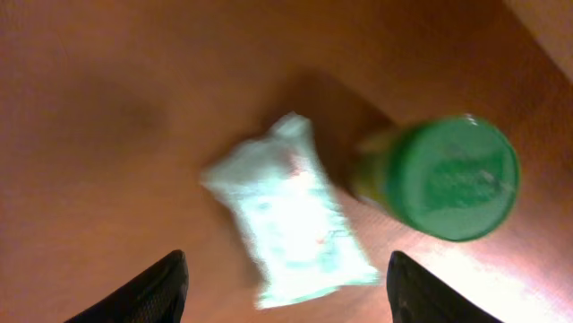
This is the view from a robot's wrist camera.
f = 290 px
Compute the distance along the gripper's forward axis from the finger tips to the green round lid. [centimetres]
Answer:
5.8 centimetres.
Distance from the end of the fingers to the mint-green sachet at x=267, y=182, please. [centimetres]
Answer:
9.6 centimetres.
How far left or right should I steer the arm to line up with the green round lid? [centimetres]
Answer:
8.4 centimetres right.
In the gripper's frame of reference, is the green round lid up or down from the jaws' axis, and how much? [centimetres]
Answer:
0.9 centimetres up.
